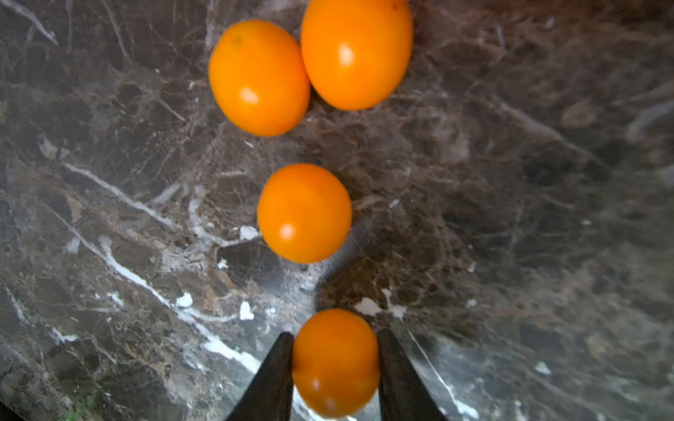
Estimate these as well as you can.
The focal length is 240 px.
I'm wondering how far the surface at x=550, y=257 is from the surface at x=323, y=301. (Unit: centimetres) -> 8.8 cm.
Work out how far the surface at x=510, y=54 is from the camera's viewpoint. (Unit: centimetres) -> 7.6 cm.
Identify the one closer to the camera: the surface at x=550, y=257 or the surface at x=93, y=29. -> The surface at x=550, y=257.
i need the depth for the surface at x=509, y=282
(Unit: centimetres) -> 8.7 cm.
